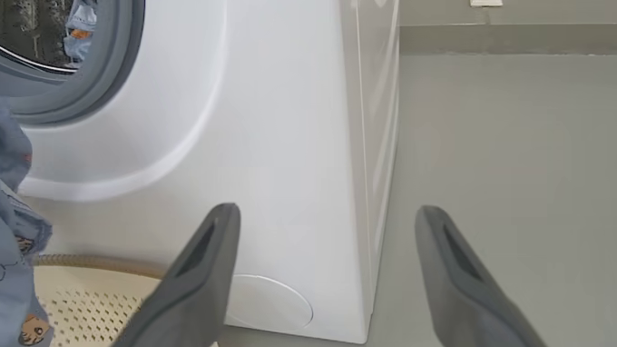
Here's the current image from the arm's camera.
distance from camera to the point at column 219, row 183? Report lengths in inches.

14.3

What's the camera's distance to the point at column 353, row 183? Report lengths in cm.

33.4

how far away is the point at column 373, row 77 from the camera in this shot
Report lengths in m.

0.382

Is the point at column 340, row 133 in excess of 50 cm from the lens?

no

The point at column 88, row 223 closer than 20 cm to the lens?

no

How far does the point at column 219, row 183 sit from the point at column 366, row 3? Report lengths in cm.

18.1

